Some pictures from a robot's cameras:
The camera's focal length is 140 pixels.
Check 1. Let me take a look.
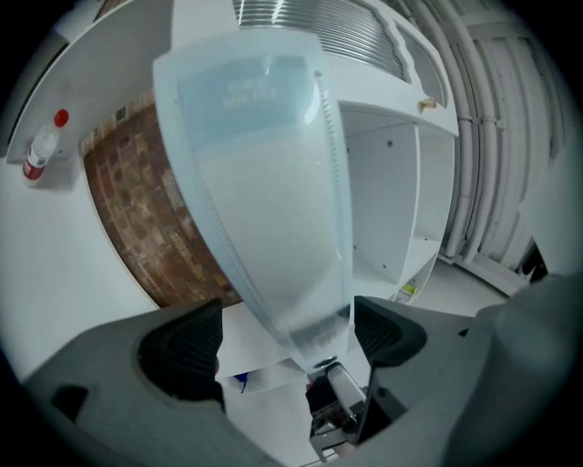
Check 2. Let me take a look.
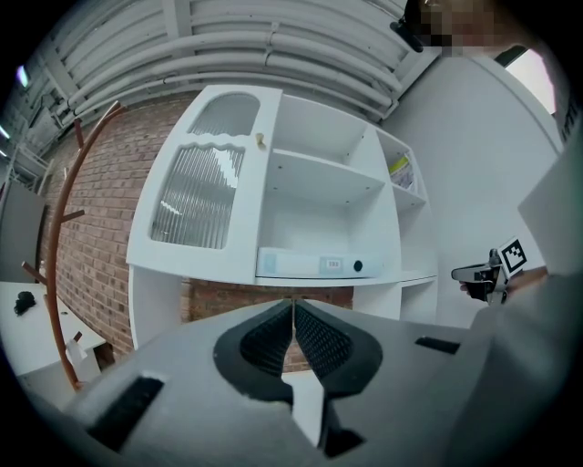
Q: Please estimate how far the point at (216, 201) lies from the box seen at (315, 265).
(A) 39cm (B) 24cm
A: (B) 24cm
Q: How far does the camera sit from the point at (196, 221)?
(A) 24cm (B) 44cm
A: (A) 24cm
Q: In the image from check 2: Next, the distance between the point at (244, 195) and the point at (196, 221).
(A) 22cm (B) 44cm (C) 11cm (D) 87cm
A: (C) 11cm
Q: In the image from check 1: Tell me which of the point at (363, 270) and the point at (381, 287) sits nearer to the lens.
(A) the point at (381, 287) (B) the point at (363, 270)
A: (A) the point at (381, 287)
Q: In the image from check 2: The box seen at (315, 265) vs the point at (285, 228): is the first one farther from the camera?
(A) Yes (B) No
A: (B) No
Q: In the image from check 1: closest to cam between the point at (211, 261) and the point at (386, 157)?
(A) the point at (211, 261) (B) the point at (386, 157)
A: (B) the point at (386, 157)
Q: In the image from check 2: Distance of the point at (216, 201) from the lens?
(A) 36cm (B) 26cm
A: (B) 26cm
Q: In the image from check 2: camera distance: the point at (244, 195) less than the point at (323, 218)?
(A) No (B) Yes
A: (B) Yes
